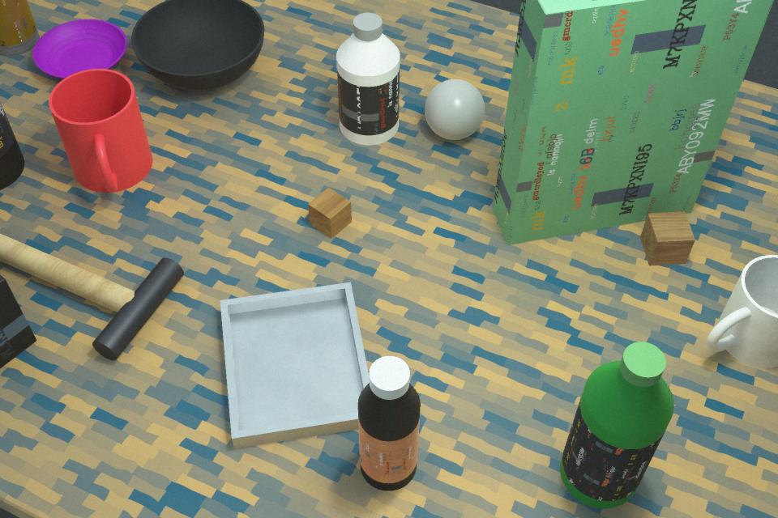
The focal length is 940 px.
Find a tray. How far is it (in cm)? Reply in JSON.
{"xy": [292, 364], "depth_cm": 86.6}
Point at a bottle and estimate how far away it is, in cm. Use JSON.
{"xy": [617, 427], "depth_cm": 68.6}
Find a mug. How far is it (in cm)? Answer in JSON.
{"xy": [104, 138], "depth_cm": 94.6}
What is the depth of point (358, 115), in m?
1.02
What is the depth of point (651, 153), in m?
0.90
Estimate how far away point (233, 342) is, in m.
0.88
